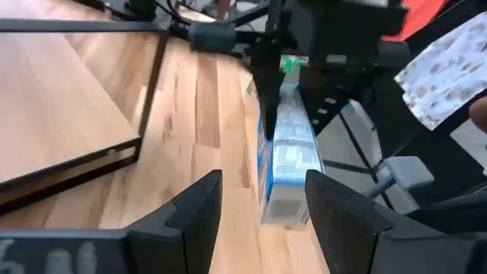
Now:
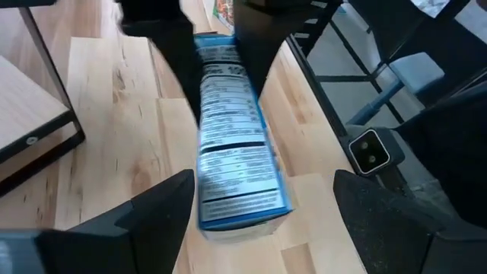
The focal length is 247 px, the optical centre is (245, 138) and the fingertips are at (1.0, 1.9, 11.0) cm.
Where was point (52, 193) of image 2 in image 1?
[106, 193]
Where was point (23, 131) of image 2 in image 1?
[105, 145]
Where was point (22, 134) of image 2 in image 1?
[105, 146]
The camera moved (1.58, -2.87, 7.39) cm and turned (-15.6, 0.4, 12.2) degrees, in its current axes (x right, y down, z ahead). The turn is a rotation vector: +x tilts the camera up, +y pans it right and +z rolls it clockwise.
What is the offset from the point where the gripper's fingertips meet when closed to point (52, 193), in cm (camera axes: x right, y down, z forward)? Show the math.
Same point in image 1: (106, 193)
Lens distortion: small
With the camera's turn undone = (106, 193) rotated by (15.6, -0.4, -12.2) degrees = (116, 153)
Shift in x = 116 - 52 = 64 px
Pixels from centre = 116 - 245 = -129 px
Depth = (focal length × move right - pixels from centre × move ahead) / shift = (247 × 1.58 - (-129) × 7.39) / 64 = (390.26 - (-953.31)) / 64 = 1343.57 / 64 = 21.0 cm
Right of the camera ≈ -16.6 cm
Down from the camera ≈ 4.7 cm
From the fingertips = (right, down, depth) - fingertips = (-16.6, 4.7, 21.0) - (1.0, 1.9, 11.0) = (-17.6, 2.8, 10.0) cm
Between the fingers? no
